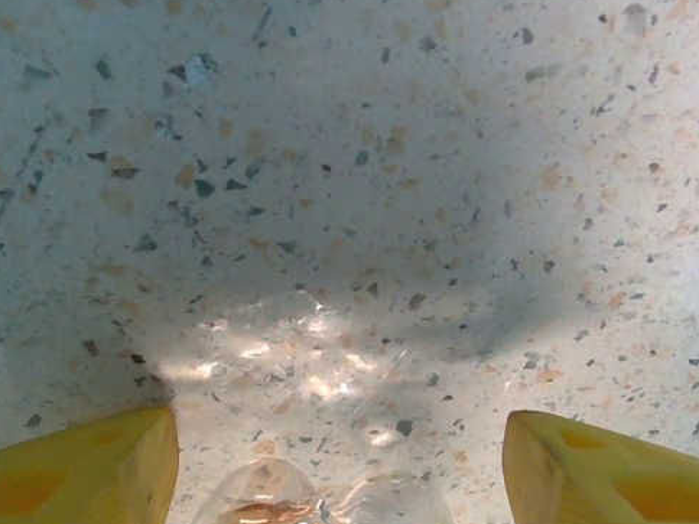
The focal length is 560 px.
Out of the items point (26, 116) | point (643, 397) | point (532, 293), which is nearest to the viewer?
point (26, 116)

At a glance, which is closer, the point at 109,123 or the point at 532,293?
the point at 109,123

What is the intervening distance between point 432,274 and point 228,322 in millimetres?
34

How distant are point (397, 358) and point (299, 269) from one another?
1.05 inches

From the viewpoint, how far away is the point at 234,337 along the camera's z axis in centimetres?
9.1

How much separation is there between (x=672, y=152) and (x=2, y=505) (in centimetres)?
11.2

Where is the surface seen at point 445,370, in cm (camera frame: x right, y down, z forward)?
(1.8, 2.0, 10.5)

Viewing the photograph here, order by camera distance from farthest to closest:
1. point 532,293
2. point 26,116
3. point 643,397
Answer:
point 643,397 → point 532,293 → point 26,116

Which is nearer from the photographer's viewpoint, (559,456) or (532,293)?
(559,456)

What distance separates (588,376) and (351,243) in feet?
0.199

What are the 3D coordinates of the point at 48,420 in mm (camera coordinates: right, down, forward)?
(-49, 26, 90)

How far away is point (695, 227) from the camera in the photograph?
0.337 feet

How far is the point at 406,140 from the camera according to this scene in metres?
0.081

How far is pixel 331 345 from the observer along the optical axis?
0.096 metres

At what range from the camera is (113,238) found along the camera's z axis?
7.8cm

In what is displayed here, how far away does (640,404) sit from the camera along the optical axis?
12.4 cm

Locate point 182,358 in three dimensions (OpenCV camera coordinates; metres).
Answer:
(-0.027, 0.016, 0.091)

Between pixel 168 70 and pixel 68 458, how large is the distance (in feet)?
0.169

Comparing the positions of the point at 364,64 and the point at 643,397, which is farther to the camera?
the point at 643,397

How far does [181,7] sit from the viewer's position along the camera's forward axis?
0.216ft

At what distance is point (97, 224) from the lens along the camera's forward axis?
0.077 metres

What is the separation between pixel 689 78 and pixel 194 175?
7.7 cm

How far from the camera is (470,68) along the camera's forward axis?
0.078m
